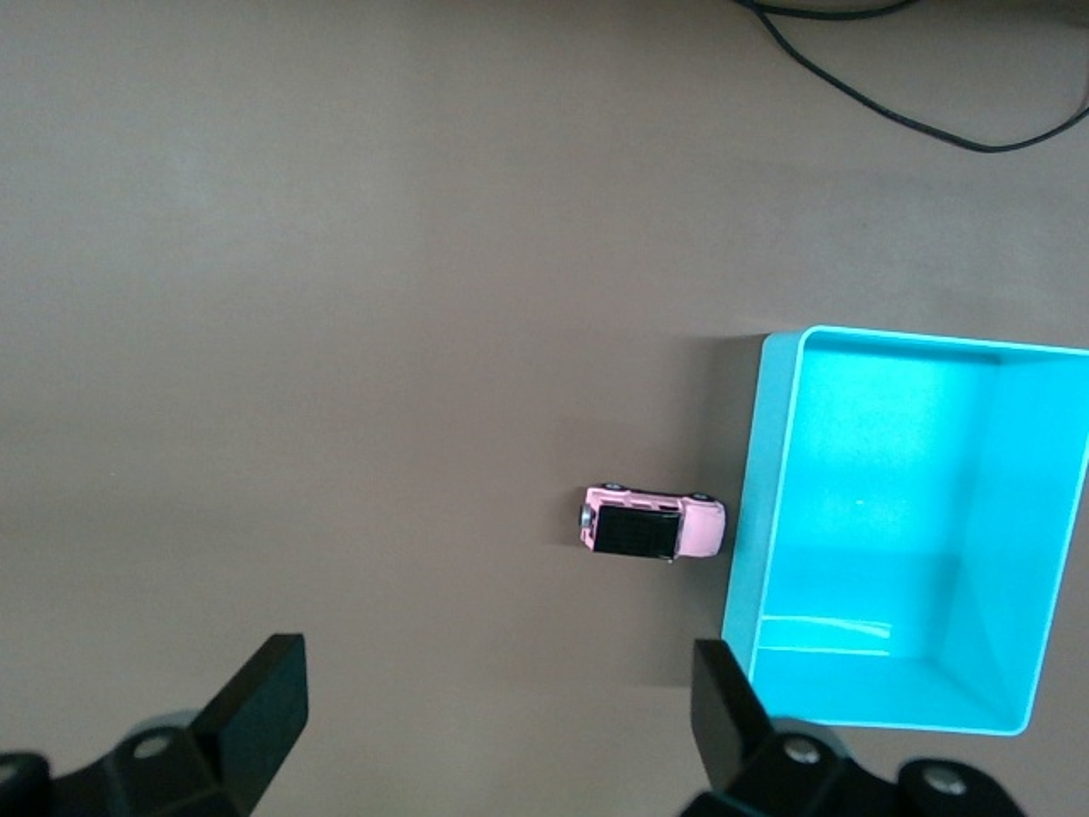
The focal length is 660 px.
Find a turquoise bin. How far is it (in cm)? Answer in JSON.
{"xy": [916, 468], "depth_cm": 60.2}
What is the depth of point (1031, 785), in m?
0.66
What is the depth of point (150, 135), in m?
0.53
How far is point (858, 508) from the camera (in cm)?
60.8
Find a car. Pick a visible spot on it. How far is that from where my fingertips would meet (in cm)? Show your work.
Where the fingertips would meet: pixel (505, 651), depth ≈ 16.4 cm
Car: pixel (621, 519), depth ≈ 55.5 cm
Ahead = object depth − fingertip depth = 55.5 − 16.4 = 39.1 cm
Right of the fingertips ≈ 7.3 cm
Down from the fingertips ≈ 3.2 cm
Distance = √(ahead² + right² + down²) = √(39.1² + 7.3² + 3.2²) = 39.9 cm
